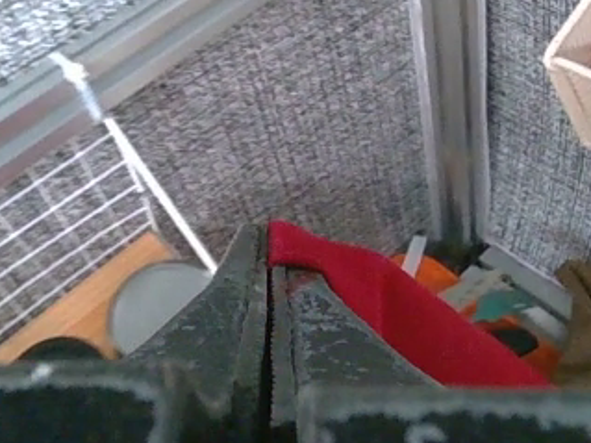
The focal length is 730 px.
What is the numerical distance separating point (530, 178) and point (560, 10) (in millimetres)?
192

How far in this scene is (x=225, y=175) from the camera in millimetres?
508

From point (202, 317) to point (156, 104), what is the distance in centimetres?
35.3

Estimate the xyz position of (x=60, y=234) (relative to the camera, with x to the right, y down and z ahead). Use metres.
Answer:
(-0.137, 0.007, 0.421)

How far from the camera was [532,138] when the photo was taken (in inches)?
24.37

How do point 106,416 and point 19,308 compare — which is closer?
point 106,416

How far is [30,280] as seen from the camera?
431 mm

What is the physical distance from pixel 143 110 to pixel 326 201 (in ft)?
0.698

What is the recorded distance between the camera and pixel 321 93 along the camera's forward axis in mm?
524

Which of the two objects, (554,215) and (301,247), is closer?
(301,247)

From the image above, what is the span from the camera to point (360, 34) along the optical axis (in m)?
0.512

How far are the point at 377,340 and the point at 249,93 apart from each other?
1.322ft

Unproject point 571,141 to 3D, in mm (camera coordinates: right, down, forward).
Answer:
(223, -65, 586)

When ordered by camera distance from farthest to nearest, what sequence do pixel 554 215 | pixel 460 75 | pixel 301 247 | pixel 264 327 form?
1. pixel 554 215
2. pixel 460 75
3. pixel 301 247
4. pixel 264 327

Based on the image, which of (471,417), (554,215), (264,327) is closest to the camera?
(471,417)

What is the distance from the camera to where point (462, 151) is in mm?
642

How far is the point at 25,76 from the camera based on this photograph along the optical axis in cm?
35.6

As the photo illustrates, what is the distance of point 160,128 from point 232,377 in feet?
1.256

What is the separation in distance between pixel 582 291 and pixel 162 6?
1.278 feet

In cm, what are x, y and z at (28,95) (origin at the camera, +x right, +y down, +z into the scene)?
(-13.0, -6.1, 34.7)

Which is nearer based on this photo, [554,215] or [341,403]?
[341,403]

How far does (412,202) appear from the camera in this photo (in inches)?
26.89

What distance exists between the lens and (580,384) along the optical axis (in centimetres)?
54.2
